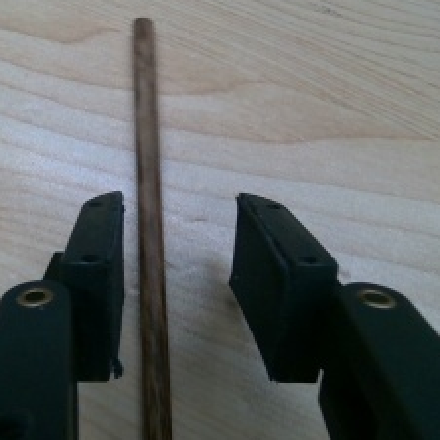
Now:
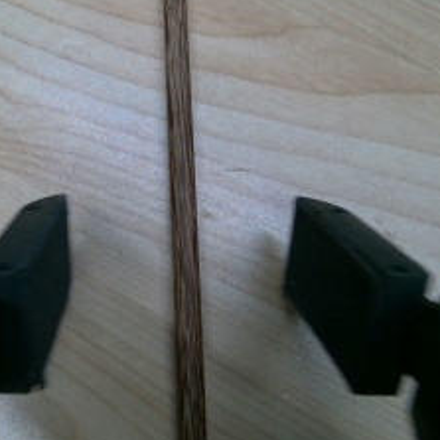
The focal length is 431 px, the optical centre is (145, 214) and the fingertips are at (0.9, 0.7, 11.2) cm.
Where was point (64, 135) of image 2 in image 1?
[26, 196]
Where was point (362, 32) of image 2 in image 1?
[303, 84]
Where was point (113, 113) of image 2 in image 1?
[73, 172]
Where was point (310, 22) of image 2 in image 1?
[256, 77]
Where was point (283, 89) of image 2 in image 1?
[234, 140]
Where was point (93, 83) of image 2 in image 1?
[54, 145]
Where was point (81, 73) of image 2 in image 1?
[42, 136]
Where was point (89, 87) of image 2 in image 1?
[50, 149]
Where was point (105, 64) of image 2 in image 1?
[64, 125]
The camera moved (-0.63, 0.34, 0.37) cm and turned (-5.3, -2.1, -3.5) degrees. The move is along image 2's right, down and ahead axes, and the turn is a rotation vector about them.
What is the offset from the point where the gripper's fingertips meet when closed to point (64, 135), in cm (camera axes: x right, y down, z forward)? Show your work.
Match in image 1: (26, 196)
Lens distortion: small
Without the rotation = (26, 196) rotated by (5.3, 2.1, 3.5) degrees = (44, 149)
Parallax in x = 44 − 64 = -20 px
Pixels from centre = 44 − 145 = -101 px
Depth = (focal length × move right − pixels from centre × move ahead) ÷ parallax = (431 × (-0.63) − (-101) × 0.37) ÷ (-20) = (-271.53 − (-37.37)) ÷ (-20) = -234.16 ÷ (-20) = 11.7 cm
Right of the camera = (x − centre x) × depth ÷ focal length = (64 − 145) × 11.7 ÷ 431 = -2.2 cm
Down from the camera = (y − centre y) × depth ÷ focal length = (135 − 214) × 11.7 ÷ 431 = -2.1 cm
Offset = (right, down, depth) − fingertips = (-2.2, -2.1, 11.7) − (0.9, 0.7, 11.2) = (-3.1, -2.8, 0.5) cm
Would closing now pinch that exact spot? no
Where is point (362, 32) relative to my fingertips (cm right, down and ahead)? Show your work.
Match in image 1: (303, 84)
Lens distortion: small
Without the rotation = (303, 84) rotated by (5.3, 2.1, 3.5) degrees = (336, 48)
Parallax in x = 336 − 362 = -26 px
Pixels from centre = 336 − 145 = 191 px
Depth = (focal length × move right − pixels from centre × move ahead) ÷ parallax = (431 × (-0.63) − 191 × 0.37) ÷ (-26) = (-271.53 − 70.67) ÷ (-26) = -342.2 ÷ (-26) = 13.2 cm
Right of the camera = (x − centre x) × depth ÷ focal length = (362 − 145) × 13.2 ÷ 431 = 6.6 cm
Down from the camera = (y − centre y) × depth ÷ focal length = (32 − 214) × 13.2 ÷ 431 = -5.6 cm
Offset = (right, down, depth) − fingertips = (6.6, -5.6, 13.2) − (0.9, 0.7, 11.2) = (5.7, -6.3, 2.0) cm
Would closing now pinch that exact spot? no
